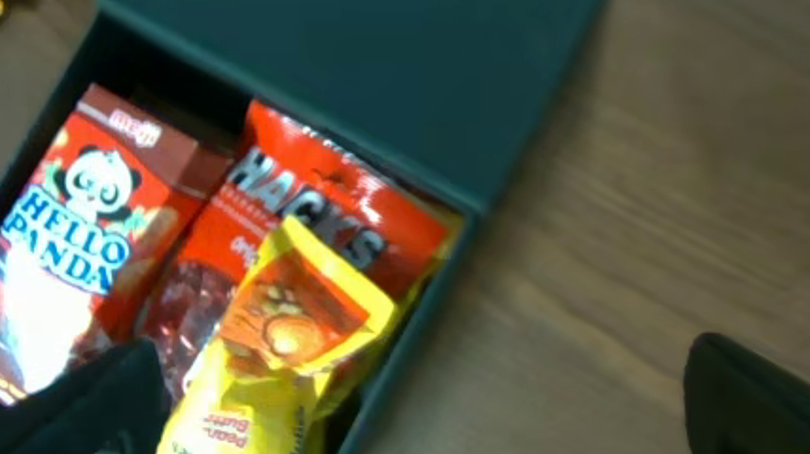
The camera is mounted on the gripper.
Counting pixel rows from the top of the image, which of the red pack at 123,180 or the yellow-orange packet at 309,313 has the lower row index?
the red pack
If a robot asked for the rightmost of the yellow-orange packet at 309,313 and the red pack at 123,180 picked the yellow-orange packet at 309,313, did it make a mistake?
no
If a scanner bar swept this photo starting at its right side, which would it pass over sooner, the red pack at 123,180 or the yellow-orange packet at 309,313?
the yellow-orange packet
